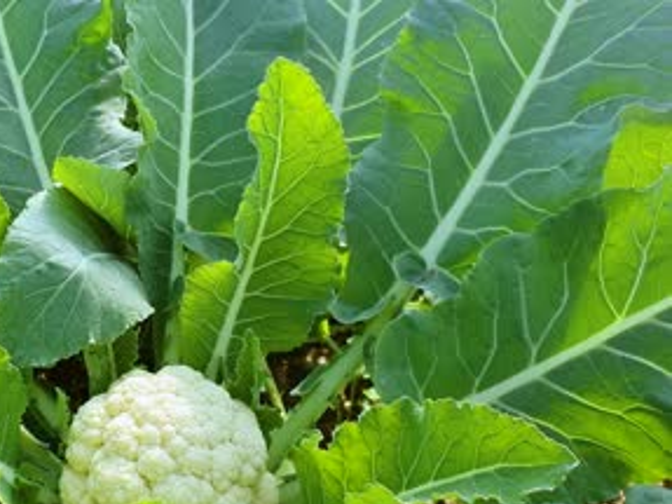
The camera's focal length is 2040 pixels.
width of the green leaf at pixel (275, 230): 0.07 m
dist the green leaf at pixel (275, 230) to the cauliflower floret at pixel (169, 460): 0.18 m
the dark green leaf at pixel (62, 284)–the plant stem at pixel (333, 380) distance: 0.23 m
